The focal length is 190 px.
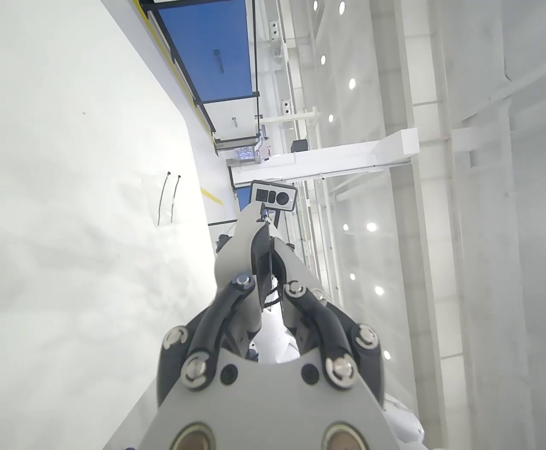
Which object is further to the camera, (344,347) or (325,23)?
(325,23)

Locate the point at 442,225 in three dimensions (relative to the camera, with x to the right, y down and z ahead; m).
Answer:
(2.421, -0.035, 2.616)

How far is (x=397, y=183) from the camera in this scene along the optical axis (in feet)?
10.057

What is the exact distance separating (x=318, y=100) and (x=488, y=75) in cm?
264.3

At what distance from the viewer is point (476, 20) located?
215.9 centimetres

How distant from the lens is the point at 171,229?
0.413 meters

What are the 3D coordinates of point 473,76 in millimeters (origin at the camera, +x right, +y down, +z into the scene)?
(2441, -1795, 2249)

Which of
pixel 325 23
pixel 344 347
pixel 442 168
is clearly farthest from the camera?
pixel 325 23

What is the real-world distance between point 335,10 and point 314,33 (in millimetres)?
590

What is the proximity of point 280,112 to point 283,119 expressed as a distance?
18.30 inches

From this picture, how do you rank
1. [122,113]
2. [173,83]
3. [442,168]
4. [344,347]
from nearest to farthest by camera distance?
[344,347]
[122,113]
[173,83]
[442,168]

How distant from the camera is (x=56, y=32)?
0.670 ft

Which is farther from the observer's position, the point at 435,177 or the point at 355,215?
the point at 355,215

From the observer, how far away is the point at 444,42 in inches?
97.74

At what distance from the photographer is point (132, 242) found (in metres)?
0.287

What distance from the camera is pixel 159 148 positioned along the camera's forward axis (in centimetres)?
41.0

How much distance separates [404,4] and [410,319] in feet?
15.246

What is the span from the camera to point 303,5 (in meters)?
3.948

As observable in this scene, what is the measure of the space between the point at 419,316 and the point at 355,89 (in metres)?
4.068

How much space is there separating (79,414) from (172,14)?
6.958 ft

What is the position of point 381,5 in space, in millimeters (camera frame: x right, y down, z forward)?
(1706, -3320, 2836)

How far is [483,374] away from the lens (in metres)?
2.533

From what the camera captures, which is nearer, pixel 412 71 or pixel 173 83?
pixel 173 83
